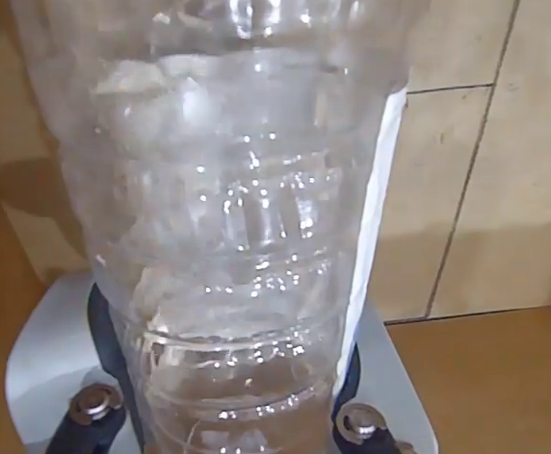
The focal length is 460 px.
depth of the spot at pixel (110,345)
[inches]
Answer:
approximately 3.9 in
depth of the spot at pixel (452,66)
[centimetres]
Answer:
approximately 16.5 cm
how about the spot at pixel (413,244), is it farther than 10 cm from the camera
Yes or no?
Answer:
yes
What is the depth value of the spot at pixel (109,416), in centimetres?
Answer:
approximately 8.3 cm
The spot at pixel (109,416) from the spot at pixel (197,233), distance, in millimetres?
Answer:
approximately 41 mm
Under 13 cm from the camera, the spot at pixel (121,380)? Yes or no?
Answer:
yes
